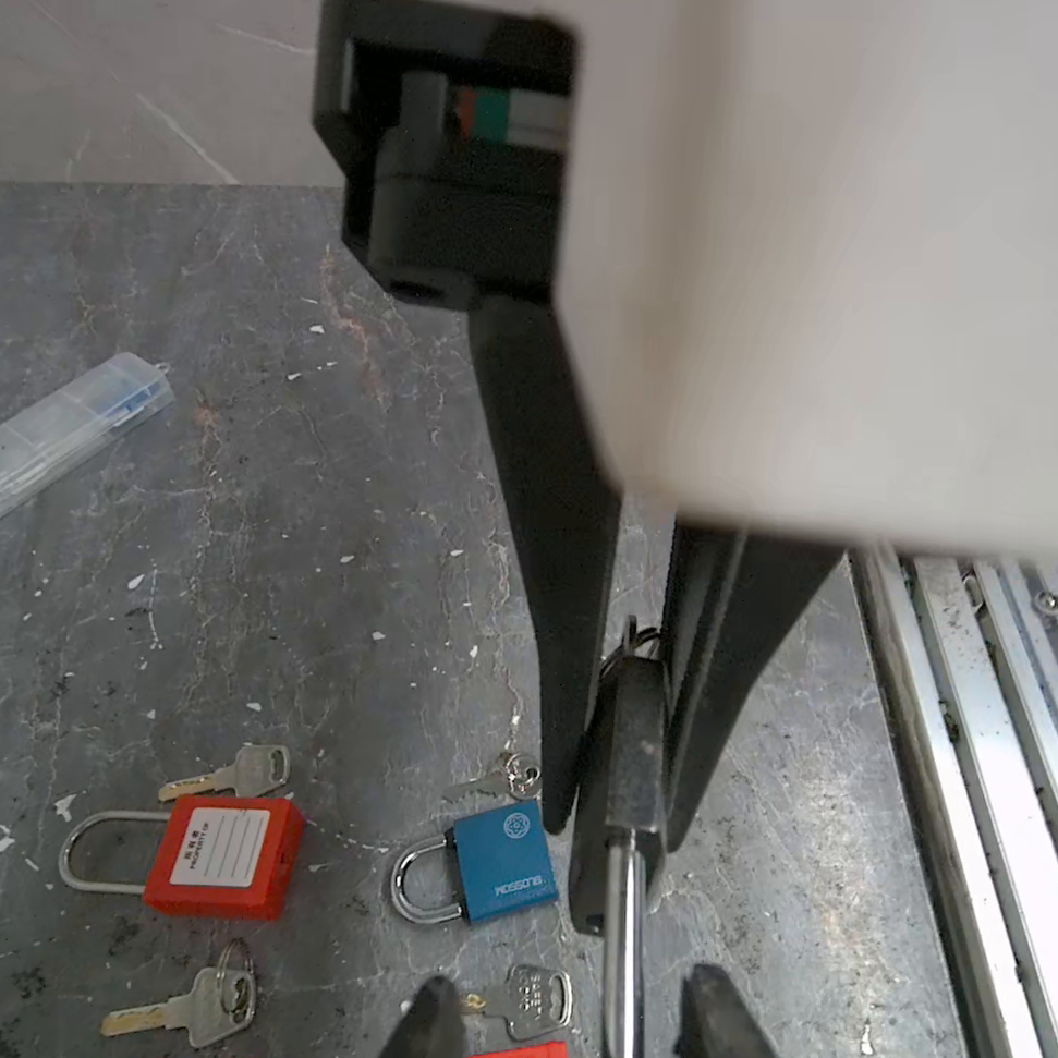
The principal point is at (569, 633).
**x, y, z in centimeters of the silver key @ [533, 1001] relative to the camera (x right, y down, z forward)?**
(-1.4, 13.2, 26.2)

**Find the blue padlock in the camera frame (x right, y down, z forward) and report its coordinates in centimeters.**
(-2.6, 9.0, 27.8)

